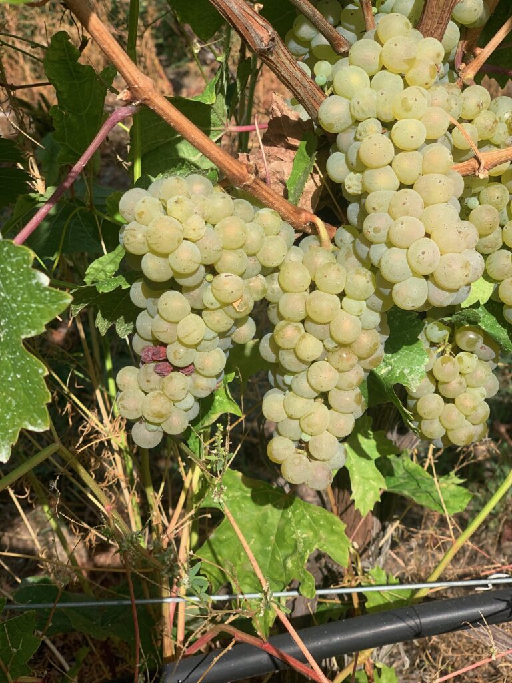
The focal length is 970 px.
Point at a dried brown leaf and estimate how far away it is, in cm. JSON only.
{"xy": [283, 152], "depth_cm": 48.1}
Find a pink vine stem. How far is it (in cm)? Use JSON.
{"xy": [75, 170], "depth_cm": 39.9}
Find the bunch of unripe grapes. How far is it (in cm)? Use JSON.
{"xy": [190, 295], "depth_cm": 42.2}
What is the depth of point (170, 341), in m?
0.426
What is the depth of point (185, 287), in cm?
42.1
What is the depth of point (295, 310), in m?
0.436
